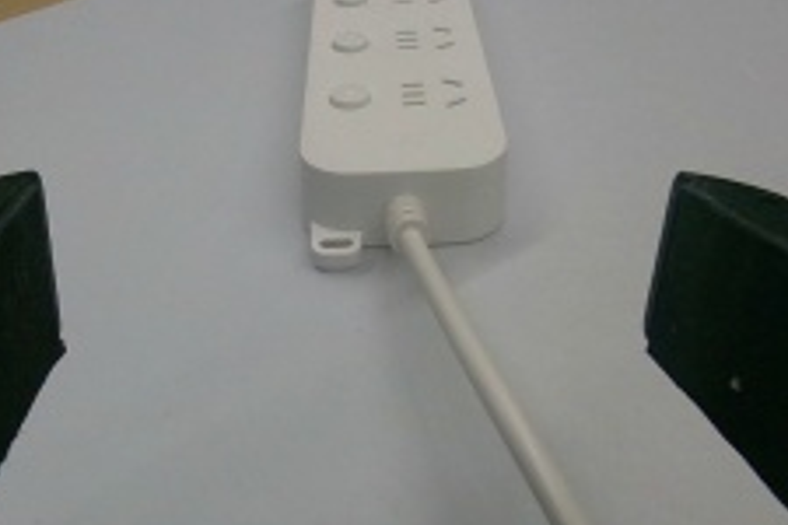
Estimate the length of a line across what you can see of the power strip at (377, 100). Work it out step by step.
Physical size ≈ 6.6 cm
Endpoints: (306, 105), (491, 94)
Apparent size = sqrt((491 - 306)^2 + (105 - 94)^2) = 185 px
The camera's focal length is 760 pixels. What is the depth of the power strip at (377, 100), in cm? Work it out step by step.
Depth = focal length * physical size / apparent size = 760 * 6.6 / 185 = 27.1 cm
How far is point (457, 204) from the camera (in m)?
0.245
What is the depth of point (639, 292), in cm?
23.1
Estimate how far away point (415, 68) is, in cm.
28.7
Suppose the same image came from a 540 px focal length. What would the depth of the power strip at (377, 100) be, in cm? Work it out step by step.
Depth = focal length * physical size / apparent size = 540 * 6.6 / 185 = 19.3 cm
